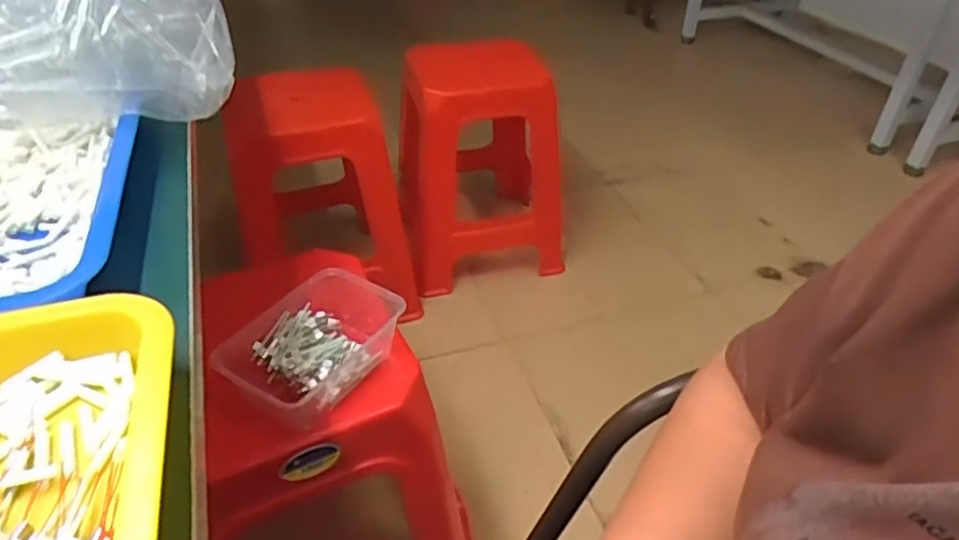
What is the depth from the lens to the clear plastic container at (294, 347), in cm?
65.4
